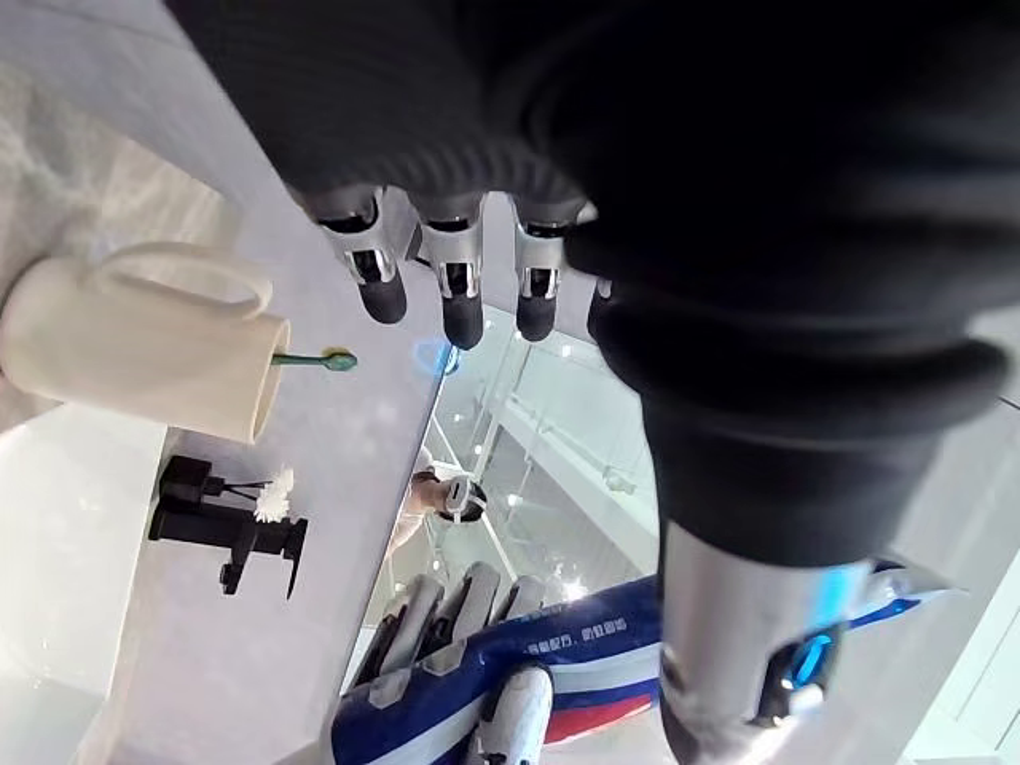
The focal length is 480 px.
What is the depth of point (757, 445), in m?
0.07
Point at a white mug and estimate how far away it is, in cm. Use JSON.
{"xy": [101, 335], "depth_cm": 23.2}
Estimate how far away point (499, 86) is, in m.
0.06
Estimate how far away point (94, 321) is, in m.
0.23
